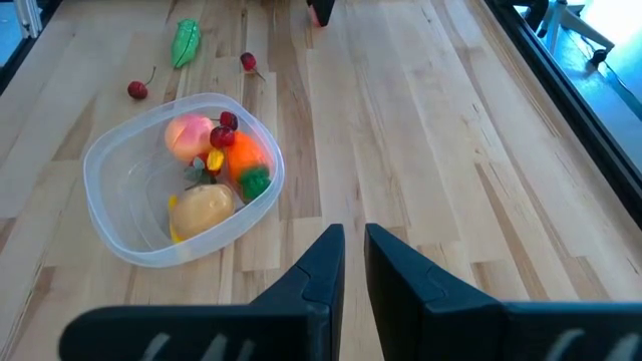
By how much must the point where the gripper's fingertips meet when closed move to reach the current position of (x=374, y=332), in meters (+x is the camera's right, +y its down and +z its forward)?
(0.031, 0.107, 0.162)

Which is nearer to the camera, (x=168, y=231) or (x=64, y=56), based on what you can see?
(x=168, y=231)

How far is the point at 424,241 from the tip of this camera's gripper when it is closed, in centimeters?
22.9

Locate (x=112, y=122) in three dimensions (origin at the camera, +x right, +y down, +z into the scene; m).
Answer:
(-0.263, -0.074, 0.400)

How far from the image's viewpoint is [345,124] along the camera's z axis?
402mm

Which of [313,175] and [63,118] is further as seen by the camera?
[63,118]

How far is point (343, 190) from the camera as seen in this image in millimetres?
349

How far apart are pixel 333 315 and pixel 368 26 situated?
1.781 feet

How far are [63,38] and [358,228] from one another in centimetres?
54.3

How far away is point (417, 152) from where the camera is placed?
37.9cm

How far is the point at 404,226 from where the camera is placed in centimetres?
32.6

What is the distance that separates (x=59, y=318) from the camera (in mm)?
275

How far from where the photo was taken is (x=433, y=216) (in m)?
0.33

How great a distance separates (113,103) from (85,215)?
0.545 ft

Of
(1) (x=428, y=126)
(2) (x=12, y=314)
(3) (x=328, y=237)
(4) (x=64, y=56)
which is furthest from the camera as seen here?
(4) (x=64, y=56)

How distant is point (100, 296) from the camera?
0.935 feet

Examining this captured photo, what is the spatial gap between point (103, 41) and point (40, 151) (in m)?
0.22

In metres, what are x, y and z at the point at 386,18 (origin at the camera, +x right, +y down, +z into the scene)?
(0.103, -0.272, 0.537)

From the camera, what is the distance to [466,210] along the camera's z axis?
1.105 feet

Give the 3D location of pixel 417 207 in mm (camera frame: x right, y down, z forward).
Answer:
(97, 26, 338)

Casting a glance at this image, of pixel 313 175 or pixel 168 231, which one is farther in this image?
pixel 313 175

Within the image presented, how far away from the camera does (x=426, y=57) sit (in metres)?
0.48

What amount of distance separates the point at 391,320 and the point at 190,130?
0.31 metres

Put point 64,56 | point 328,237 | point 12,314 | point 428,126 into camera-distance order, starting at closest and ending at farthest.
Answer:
point 328,237
point 12,314
point 428,126
point 64,56

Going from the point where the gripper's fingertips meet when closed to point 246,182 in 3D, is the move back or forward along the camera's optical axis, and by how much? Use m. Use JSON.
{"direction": "forward", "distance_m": 0.205}

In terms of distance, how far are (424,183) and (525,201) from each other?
0.11m

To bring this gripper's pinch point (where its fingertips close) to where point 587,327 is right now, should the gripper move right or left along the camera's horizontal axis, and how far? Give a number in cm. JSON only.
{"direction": "right", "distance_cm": 1.8}
